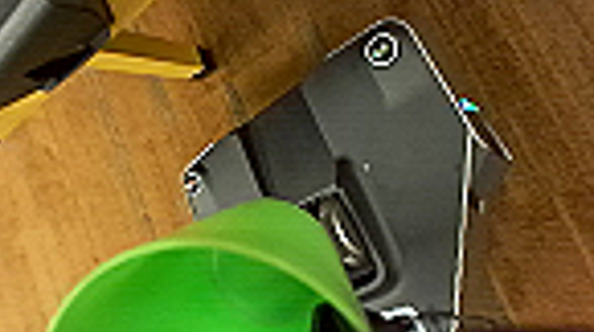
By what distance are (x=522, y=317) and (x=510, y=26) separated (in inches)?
24.85

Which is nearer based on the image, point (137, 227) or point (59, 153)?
point (137, 227)

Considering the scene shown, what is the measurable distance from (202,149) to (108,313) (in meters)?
1.155

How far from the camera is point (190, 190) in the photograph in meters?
0.911

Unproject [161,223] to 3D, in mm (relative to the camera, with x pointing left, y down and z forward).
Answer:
(521, 221, 1417)

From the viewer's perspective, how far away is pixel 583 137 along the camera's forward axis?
74.6 cm

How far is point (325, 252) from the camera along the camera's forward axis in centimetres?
14.7

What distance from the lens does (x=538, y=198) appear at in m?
0.793

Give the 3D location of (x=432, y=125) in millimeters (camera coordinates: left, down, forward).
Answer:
(-216, -66, 599)

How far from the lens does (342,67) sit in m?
0.675

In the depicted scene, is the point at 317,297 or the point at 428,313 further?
the point at 428,313

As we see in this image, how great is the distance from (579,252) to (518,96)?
339 mm

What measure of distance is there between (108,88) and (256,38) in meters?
0.762

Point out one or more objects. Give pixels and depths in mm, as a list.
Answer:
- bright green bowl (210,293): 169 mm

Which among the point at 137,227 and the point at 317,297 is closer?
the point at 317,297

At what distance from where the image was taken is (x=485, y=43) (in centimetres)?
80.4

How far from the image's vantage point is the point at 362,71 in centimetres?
65.5

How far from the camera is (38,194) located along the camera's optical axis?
6.202ft
